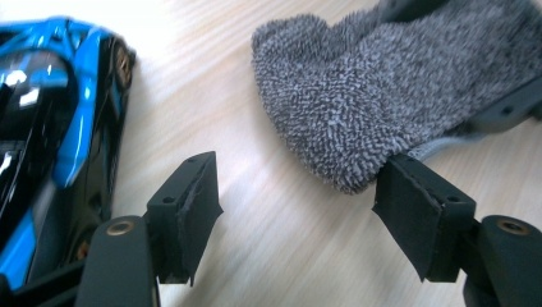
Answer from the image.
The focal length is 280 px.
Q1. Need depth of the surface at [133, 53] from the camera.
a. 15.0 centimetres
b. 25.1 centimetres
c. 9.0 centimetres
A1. a. 15.0 centimetres

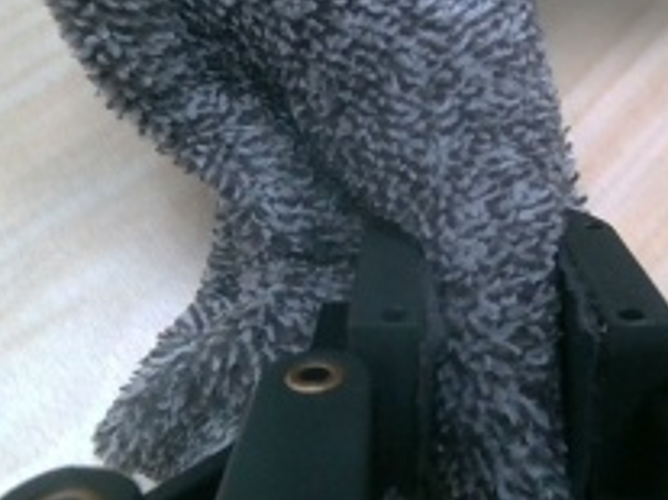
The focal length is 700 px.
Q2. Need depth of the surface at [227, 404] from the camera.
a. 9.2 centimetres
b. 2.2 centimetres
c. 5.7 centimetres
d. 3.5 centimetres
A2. a. 9.2 centimetres

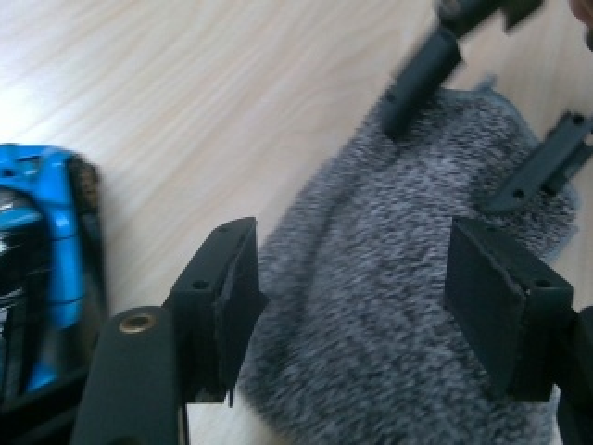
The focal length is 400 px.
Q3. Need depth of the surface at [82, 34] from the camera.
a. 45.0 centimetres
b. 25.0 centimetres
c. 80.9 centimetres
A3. b. 25.0 centimetres

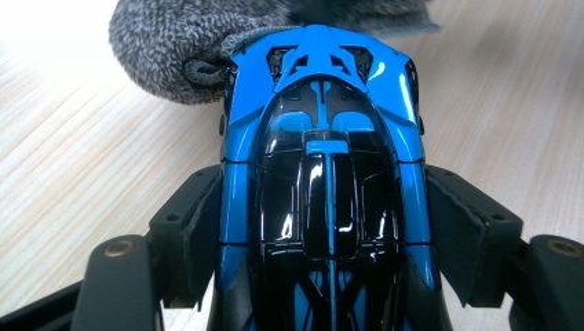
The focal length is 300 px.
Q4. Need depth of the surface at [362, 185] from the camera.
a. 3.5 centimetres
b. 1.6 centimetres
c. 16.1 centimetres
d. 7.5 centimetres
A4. d. 7.5 centimetres

